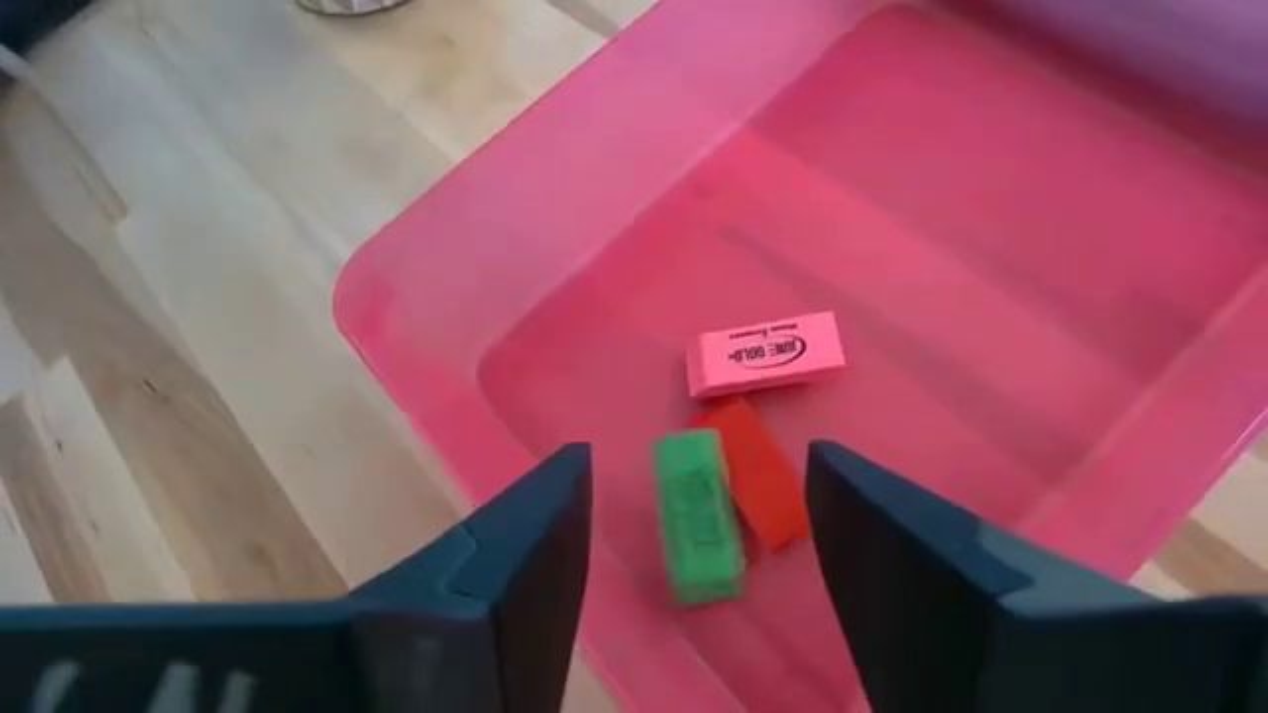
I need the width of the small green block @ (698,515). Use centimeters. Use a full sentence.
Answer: Side to side, the width of the small green block @ (698,515) is about 2.2 centimetres.
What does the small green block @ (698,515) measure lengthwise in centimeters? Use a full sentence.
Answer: The estimate for the length of the small green block @ (698,515) is 5.1 centimetres.
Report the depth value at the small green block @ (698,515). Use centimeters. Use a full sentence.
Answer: The depth at the small green block @ (698,515) is 19.3 centimetres.
